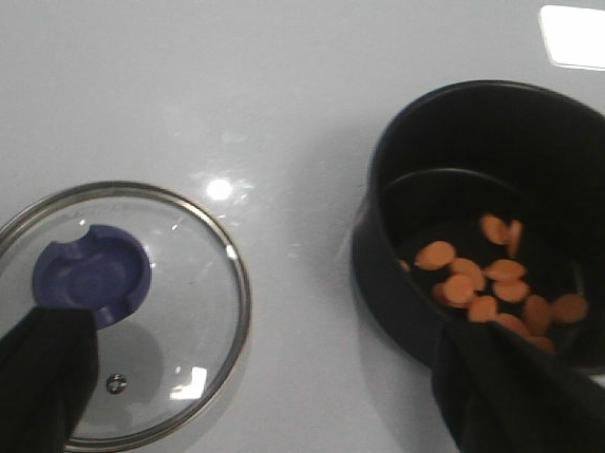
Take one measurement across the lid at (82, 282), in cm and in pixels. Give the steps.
Physical span ≈ 17.5 cm
Endpoints: (11, 221), (213, 396)
Apparent span = √((213 − 11)² + (396 − 221)²) = 267 px
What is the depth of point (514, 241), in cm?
34.8
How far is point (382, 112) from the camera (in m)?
0.403
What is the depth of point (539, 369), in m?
0.083
